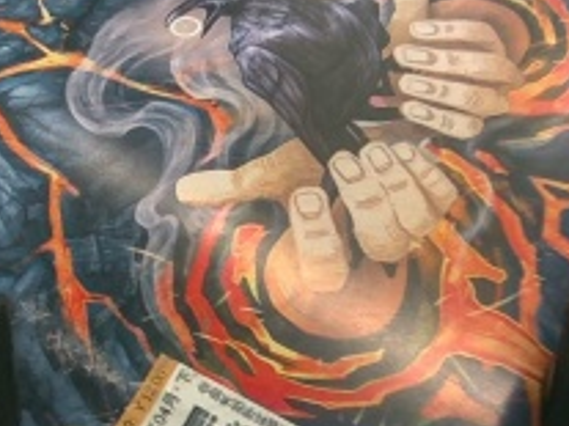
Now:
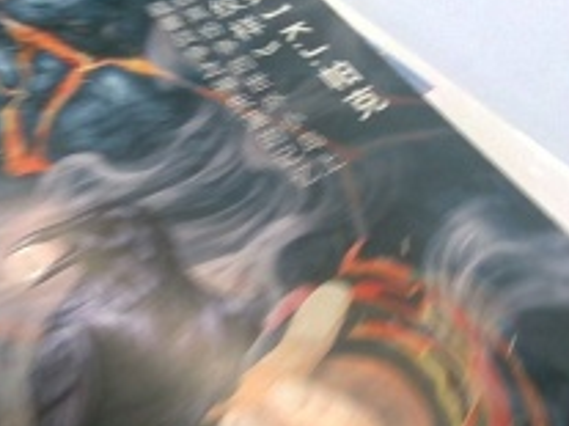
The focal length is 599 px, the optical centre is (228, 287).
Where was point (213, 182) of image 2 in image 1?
out of view
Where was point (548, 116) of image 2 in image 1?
out of view
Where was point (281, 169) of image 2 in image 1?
out of view
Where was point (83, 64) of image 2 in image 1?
out of view
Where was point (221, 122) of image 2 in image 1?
out of view
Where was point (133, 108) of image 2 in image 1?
out of view
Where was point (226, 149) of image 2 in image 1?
out of view
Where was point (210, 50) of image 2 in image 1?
out of view
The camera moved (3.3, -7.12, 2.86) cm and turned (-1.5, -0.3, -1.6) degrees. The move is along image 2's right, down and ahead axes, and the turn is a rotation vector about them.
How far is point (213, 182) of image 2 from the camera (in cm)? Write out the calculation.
In image 1: out of view, so can't triangulate
Depth ≈ 10.5 cm
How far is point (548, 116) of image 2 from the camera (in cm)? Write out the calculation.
In image 1: out of view, so can't triangulate
Depth ≈ 15.8 cm
